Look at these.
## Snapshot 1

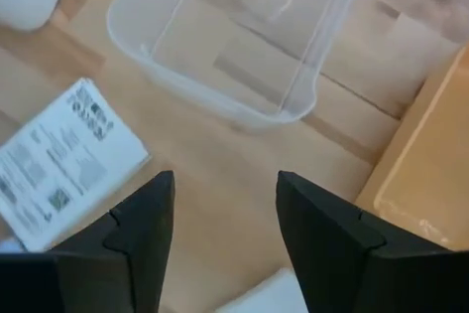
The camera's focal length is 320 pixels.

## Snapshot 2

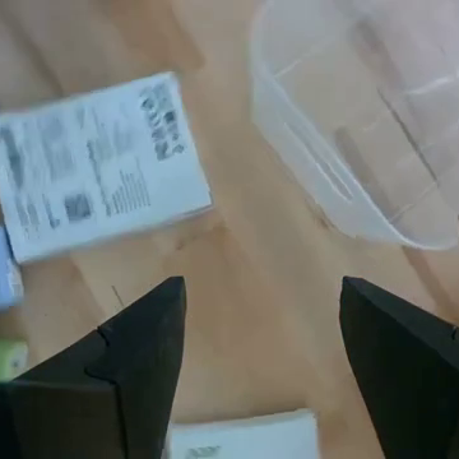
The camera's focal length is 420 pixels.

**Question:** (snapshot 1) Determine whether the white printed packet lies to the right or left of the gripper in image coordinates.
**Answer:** left

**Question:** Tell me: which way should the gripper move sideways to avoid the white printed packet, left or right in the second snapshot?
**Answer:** right

